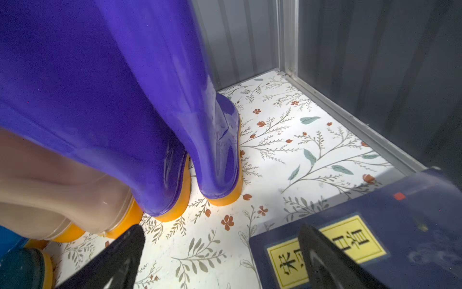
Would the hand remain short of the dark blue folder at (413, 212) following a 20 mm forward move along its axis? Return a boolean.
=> True
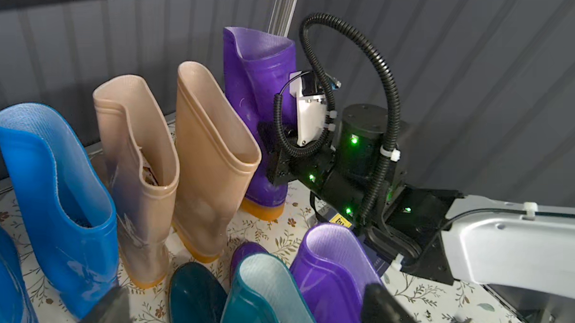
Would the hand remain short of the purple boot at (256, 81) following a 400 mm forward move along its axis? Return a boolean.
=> False
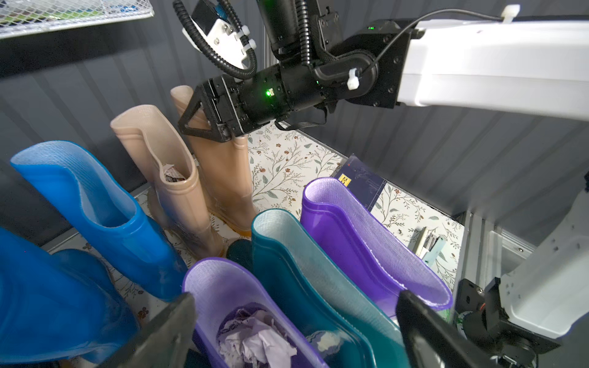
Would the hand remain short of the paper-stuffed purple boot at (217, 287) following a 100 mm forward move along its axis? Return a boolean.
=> False
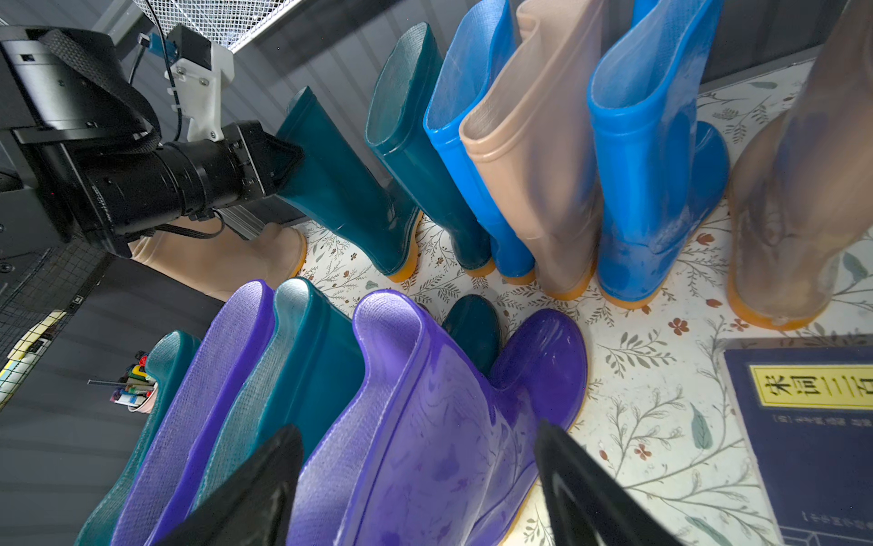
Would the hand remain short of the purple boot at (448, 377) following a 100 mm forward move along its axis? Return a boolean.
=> False
